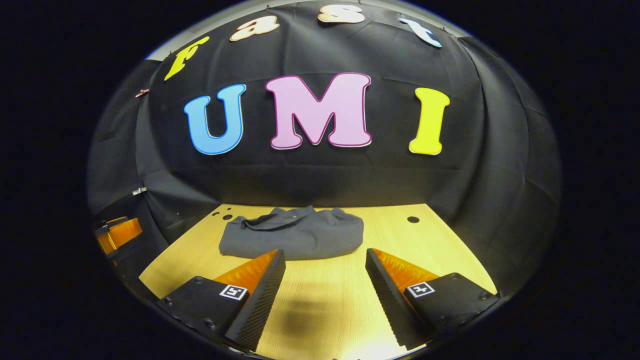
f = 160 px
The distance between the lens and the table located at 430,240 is 46.2 cm.
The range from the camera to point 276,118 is 55.6 cm.
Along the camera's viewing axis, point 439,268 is 31.8 cm out.
